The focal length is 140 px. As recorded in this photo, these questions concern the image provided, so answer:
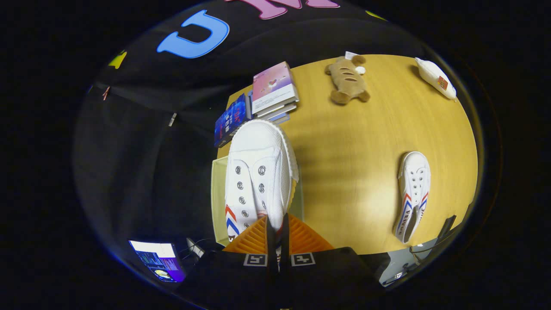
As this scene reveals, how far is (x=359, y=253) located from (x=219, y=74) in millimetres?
1071

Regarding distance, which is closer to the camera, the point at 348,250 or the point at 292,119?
the point at 348,250

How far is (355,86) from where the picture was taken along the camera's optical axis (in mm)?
306

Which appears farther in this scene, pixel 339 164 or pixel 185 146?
pixel 185 146

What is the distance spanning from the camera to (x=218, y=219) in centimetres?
33.8

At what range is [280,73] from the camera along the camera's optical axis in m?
0.416

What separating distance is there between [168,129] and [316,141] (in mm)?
977

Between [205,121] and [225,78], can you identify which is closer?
[225,78]

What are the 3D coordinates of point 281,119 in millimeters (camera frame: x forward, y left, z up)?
(473, -8, 161)

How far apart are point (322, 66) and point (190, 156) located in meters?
1.001

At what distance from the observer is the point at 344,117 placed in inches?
14.67

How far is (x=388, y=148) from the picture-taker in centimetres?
28.2

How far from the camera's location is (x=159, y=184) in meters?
0.680

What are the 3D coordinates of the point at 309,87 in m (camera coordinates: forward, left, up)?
(0.464, -0.117, 0.319)

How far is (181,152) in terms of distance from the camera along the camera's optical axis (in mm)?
820

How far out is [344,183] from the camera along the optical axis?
0.339 metres

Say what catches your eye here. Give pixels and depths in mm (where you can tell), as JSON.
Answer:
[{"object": "lit screen", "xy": [156, 259]}, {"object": "pale translucent storage box", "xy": [218, 189], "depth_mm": 371}, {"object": "white canvas shoe", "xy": [258, 172]}, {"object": "wooden table", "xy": [357, 164], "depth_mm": 327}, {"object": "brown plush toy", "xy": [348, 79], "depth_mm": 312}, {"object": "blue book", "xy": [231, 120], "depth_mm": 560}]

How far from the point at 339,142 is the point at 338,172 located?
0.097 m
